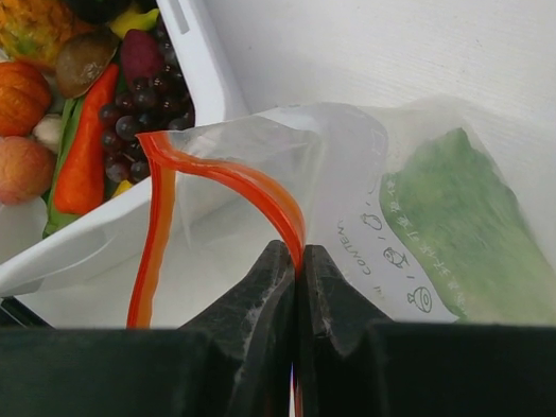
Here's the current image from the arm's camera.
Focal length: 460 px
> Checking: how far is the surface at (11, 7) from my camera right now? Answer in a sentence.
Seen from the camera, the surface at (11, 7) lies at a depth of 0.438 m.
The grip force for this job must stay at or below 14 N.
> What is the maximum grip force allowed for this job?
14 N
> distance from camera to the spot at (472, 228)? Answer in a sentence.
Along the camera's viewing axis, the spot at (472, 228) is 0.329 m out.
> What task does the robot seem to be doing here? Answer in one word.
Bagging
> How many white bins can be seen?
There is one white bin.
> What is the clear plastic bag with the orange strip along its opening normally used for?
It is normally used for storing things such as food.
